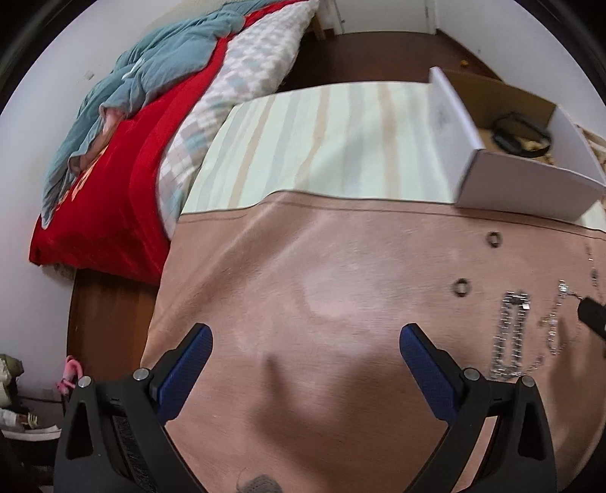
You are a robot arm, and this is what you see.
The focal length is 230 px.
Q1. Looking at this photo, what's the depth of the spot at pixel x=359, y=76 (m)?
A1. 0.953 m from the camera.

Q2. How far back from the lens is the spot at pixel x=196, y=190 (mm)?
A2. Maybe 253 mm.

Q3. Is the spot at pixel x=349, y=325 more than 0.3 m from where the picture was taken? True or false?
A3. false

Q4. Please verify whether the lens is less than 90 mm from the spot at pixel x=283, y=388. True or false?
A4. false

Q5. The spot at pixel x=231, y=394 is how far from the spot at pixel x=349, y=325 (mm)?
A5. Close to 111 mm.

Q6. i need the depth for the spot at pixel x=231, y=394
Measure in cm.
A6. 15.9 cm, roughly.

